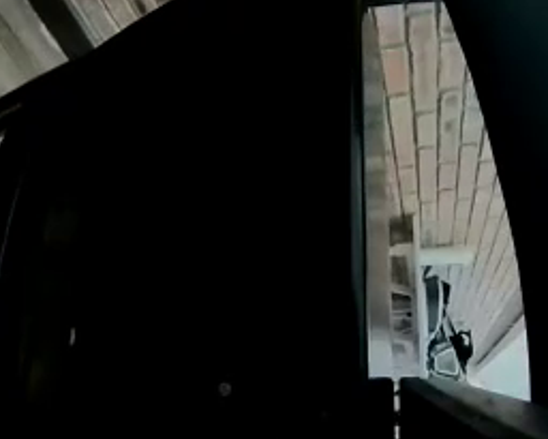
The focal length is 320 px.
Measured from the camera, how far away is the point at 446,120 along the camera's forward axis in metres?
0.659

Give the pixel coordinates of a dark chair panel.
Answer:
[174,281]

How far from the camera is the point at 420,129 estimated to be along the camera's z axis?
2.292 ft

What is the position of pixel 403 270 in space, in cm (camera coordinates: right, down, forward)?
(41.3, 17.1, 98.5)

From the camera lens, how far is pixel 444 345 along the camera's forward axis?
103.4cm

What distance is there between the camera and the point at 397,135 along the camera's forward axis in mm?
732

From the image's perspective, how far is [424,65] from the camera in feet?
1.849

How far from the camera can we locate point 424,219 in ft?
3.261

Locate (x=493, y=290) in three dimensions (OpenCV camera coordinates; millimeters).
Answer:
(1120, 383, 1395)

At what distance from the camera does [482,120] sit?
24.78 inches

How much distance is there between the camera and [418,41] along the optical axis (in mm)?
528
